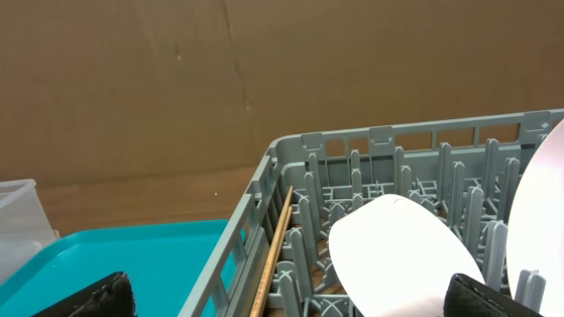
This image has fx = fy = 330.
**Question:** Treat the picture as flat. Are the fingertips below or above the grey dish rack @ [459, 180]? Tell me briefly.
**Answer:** In the picture, the fingertips are below the grey dish rack @ [459, 180].

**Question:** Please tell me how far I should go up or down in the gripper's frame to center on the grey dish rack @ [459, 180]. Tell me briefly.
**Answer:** Move 0.086 meters down.

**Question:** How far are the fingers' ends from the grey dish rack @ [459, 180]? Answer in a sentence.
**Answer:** Measured at the fingertips, my distance to the grey dish rack is 0.321 meters.

